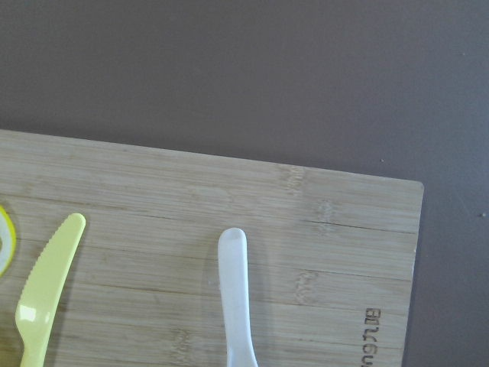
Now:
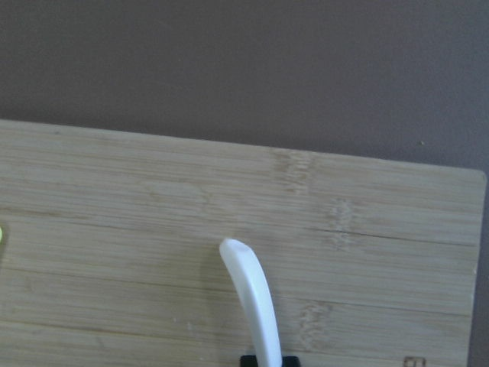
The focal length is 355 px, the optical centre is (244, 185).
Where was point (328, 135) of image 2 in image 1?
[316, 154]
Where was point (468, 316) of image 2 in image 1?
[409, 281]
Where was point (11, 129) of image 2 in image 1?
[92, 147]
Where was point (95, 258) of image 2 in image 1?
[153, 240]
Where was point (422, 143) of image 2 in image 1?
[382, 160]
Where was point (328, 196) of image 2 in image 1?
[316, 197]
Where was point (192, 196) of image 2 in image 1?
[221, 196]
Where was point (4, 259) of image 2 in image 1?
[87, 240]
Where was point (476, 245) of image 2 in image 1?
[416, 232]
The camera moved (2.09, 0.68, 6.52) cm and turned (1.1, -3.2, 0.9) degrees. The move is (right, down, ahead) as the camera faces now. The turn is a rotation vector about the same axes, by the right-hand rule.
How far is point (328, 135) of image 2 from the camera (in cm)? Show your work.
Match in image 1: (316, 154)
Lens distortion: small
With the camera's turn undone = (316, 154) rotated by (-1.1, 3.2, -0.9) degrees = (336, 159)
Parallax in y = 159 - 135 = 24 px
Pixels from centre = 159 - 185 = -26 px
Depth = (focal length · move down - pixels from centre · move ahead) / parallax = (355 · 0.68 - (-26) · 6.52) / 24 = (241.4 - (-169.52)) / 24 = 410.92 / 24 = 17.1 cm
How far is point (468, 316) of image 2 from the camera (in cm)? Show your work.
Match in image 1: (409, 281)
Lens distortion: small
With the camera's turn undone = (409, 281) rotated by (-1.1, 3.2, -0.9) degrees = (436, 288)
Parallax in x = 436 - 468 = -32 px
Pixels from centre = 436 - 244 = 192 px
Depth = (focal length · move right - pixels from centre · move ahead) / parallax = (355 · 2.09 - 192 · 6.52) / (-32) = (741.95 - 1251.84) / (-32) = -509.89 / (-32) = 15.9 cm
